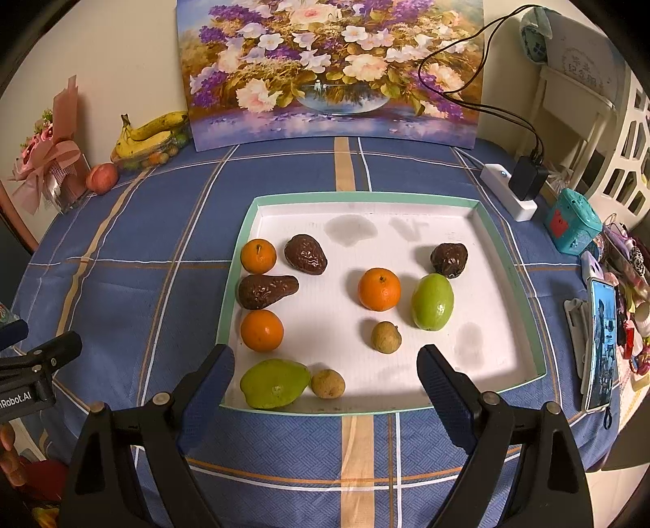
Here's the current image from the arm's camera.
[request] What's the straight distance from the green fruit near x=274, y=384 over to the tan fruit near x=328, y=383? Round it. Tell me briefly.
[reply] Around 0.04m, point to point.
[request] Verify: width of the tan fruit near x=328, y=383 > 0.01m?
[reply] Yes
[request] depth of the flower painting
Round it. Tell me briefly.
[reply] Around 0.32m.
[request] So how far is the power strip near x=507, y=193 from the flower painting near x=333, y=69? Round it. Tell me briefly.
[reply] roughly 0.36m
